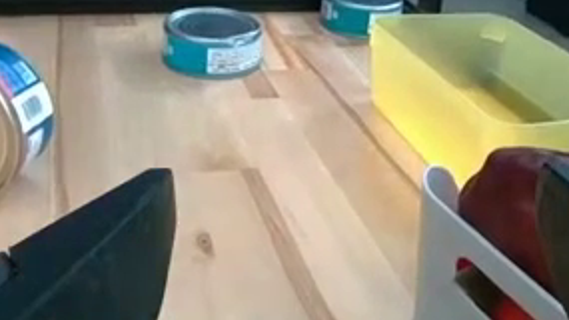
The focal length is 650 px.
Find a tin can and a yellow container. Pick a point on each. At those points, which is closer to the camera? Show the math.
Tin can: pixel (354, 5), depth ≈ 65.2 cm
Yellow container: pixel (532, 95), depth ≈ 51.5 cm
Depths: 51.5 < 65.2
Closer: yellow container
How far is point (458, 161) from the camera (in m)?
0.406
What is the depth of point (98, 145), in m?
0.423
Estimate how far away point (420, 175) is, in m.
0.431
